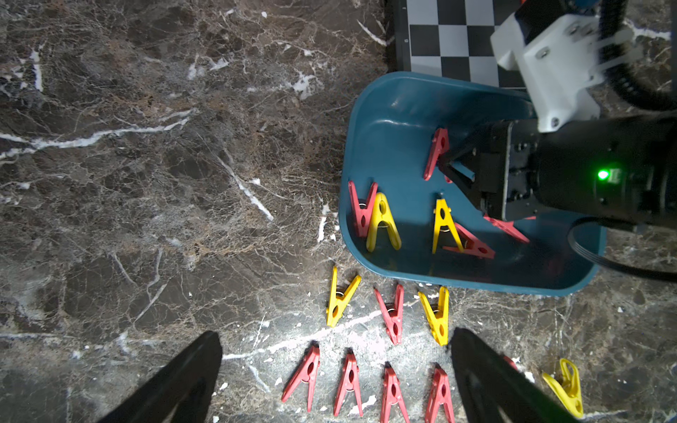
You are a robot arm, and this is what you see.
I'm checking: the spot at (x=465, y=310) further than 50 centimeters from the camera?
No.
Please report the distance between the lens and the spot at (x=503, y=227).
26.6 centimeters.
What's the depth of the spot at (x=111, y=158) in this frame?
24.1 centimeters.
how far is it the spot at (x=434, y=177) to the spot at (x=111, y=158)
34.1 centimeters.
